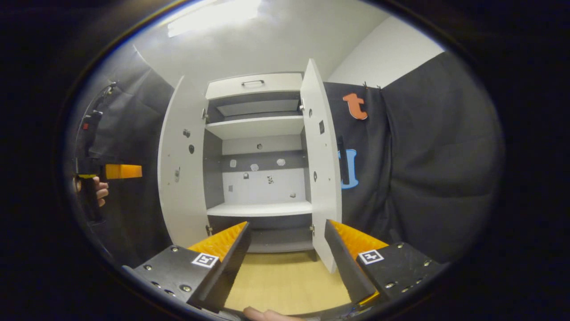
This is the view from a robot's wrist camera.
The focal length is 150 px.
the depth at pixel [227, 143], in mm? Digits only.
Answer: 847
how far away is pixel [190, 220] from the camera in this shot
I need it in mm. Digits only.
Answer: 422
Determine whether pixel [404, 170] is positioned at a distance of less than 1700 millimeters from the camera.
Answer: yes
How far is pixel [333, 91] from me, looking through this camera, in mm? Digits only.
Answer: 1029
